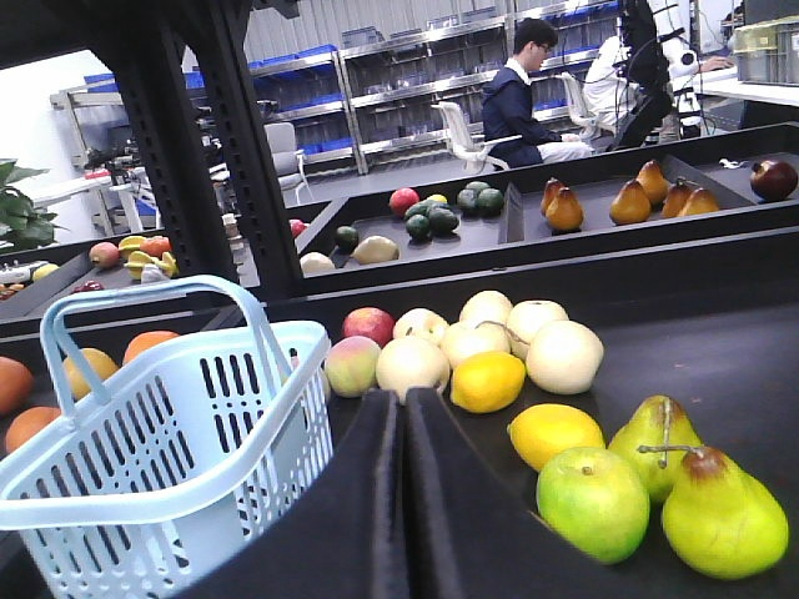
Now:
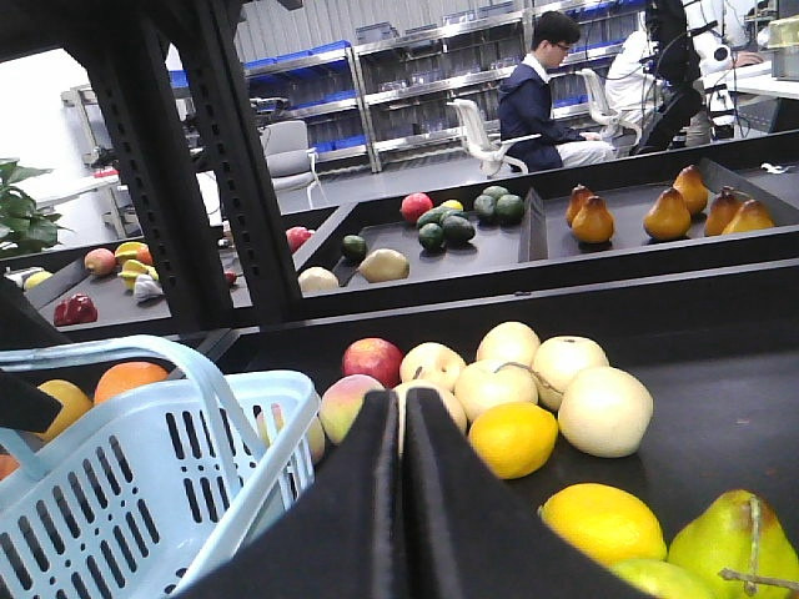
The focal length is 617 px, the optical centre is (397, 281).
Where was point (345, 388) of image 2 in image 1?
[346, 346]
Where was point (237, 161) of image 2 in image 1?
[248, 154]
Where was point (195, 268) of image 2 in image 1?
[207, 251]
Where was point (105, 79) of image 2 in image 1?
[129, 80]
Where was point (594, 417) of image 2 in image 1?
[555, 359]
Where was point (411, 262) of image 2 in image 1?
[400, 248]
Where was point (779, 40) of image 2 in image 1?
[744, 45]
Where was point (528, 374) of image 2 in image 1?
[502, 330]
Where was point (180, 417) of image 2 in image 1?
[212, 362]
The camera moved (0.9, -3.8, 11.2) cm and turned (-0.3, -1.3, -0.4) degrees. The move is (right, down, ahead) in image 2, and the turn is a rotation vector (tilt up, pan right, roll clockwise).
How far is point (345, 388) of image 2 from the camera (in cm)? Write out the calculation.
Same point in image 1: (346, 346)
Lens distortion: small
Without the rotation = (346, 346) rotated by (0.3, 1.3, 0.4) degrees = (360, 342)
Disparity in y = 342 - 388 = -46 px
Pixels from centre = 342 - 281 = 61 px
Depth = (focal length * move down - pixels from centre * move ahead) / disparity = (617 * (-3.8) - 61 * 11.2) / (-46) = (-2344.6 - 683.2) / (-46) = -3027.8 / (-46) = 65.8 cm
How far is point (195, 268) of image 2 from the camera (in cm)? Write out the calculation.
Same point in image 1: (207, 251)
Lens distortion: small
Without the rotation = (207, 251) rotated by (0.3, 1.3, 0.4) degrees = (222, 247)
Disparity in x = 222 - 195 = 27 px
Pixels from centre = 222 - 397 = -175 px
Depth = (focal length * move right - pixels from centre * move ahead) / disparity = (617 * 0.9 - (-175) * 11.2) / 27 = (555.3 - (-1960)) / 27 = 2515.3 / 27 = 93.2 cm
